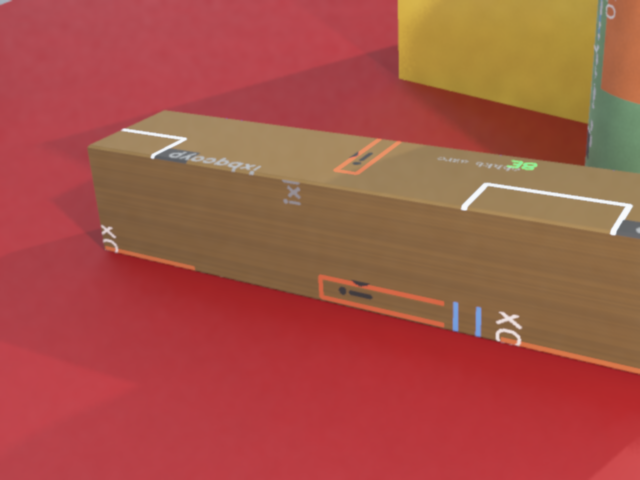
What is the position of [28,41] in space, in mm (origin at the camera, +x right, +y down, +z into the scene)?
(-203, -138, 628)

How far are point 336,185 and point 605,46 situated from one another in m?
0.102

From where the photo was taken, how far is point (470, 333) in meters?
0.253

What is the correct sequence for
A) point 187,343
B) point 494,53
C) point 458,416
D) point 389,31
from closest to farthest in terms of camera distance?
point 458,416 → point 187,343 → point 494,53 → point 389,31

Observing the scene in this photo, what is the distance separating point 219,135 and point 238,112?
0.511 feet

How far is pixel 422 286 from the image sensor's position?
25.5 cm

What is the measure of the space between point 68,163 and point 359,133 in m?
0.131

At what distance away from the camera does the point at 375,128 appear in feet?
1.379

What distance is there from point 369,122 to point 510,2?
0.086m

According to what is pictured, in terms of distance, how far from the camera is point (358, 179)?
259 millimetres

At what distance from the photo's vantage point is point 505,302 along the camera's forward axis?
24.3 centimetres

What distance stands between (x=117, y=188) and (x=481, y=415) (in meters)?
0.146

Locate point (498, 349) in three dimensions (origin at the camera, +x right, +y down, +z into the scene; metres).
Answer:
(0.049, 0.030, 0.247)

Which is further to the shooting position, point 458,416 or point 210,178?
point 210,178

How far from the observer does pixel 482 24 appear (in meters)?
0.438

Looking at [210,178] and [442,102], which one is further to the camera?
[442,102]

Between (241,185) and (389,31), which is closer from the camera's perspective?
(241,185)

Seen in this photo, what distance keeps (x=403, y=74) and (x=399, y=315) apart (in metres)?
0.255

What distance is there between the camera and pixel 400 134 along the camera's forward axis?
1.348 ft

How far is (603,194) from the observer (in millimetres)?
240

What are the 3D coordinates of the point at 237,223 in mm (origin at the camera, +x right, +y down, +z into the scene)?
(-26, -5, 280)

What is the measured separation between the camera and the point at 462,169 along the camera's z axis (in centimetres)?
26.2

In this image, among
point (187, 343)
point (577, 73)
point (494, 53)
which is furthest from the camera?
point (494, 53)
